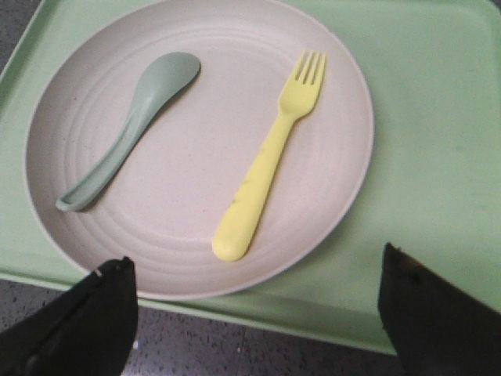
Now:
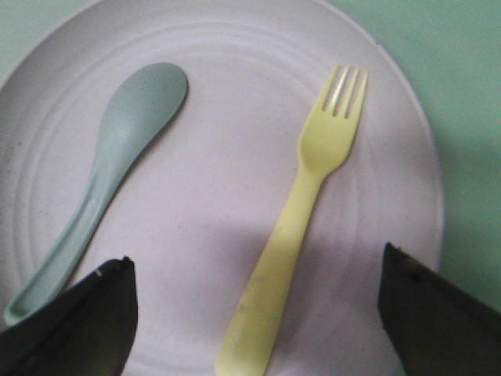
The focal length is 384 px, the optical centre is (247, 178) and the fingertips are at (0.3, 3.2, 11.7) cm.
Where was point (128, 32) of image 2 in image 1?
[159, 32]
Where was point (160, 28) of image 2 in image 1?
[182, 30]
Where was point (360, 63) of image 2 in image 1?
[321, 48]
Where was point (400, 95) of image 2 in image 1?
[349, 70]
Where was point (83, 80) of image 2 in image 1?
[124, 61]
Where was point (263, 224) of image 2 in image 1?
[251, 152]
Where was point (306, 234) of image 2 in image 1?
[282, 158]
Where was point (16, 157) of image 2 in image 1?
[72, 107]
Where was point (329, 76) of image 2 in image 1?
[299, 58]
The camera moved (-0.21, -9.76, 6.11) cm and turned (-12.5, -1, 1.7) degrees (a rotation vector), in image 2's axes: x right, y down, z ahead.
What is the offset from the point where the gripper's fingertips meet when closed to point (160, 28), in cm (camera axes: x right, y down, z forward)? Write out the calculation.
In image 1: (182, 30)
Lens distortion: small
With the camera's turn undone = (182, 30) rotated by (12.5, 1, -1.7) degrees = (175, -74)
Shift in y = -74 - 28 = -102 px
Pixels from centre = -74 - 178 = -252 px
Depth = (focal length · move down - pixels from centre · move ahead) / shift = (384 · (-9.76) - (-252) · 6.11) / (-102) = (-3747.84 - (-1539.72)) / (-102) = -2208.12 / (-102) = 21.6 cm
Right of the camera = (x - centre x) · depth / focal length = (160 - 247) · 21.6 / 384 = -4.9 cm
Down from the camera = (y - centre y) · depth / focal length = (28 - 178) · 21.6 / 384 = -8.4 cm
From the fingertips = (right, down, depth) - fingertips = (-4.9, -8.4, 21.6) - (0.3, 3.2, 11.7) = (-5.2, -11.6, 9.9) cm
Between the fingers? no
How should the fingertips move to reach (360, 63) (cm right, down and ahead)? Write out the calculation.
In image 1: (321, 48)
Lens distortion: small
With the camera's turn undone = (321, 48) rotated by (12.5, 1, -1.7) degrees = (331, -58)
Shift in y = -58 - 63 = -121 px
Pixels from centre = -58 - 178 = -236 px
Depth = (focal length · move down - pixels from centre · move ahead) / shift = (384 · (-9.76) - (-236) · 6.11) / (-121) = (-3747.84 - (-1441.96)) / (-121) = -2305.88 / (-121) = 19.1 cm
Right of the camera = (x - centre x) · depth / focal length = (360 - 247) · 19.1 / 384 = 5.6 cm
Down from the camera = (y - centre y) · depth / focal length = (63 - 178) · 19.1 / 384 = -5.7 cm
From the fingertips = (right, down, depth) - fingertips = (5.6, -5.7, 19.1) - (0.3, 3.2, 11.7) = (5.3, -8.9, 7.4) cm
Between the fingers? no
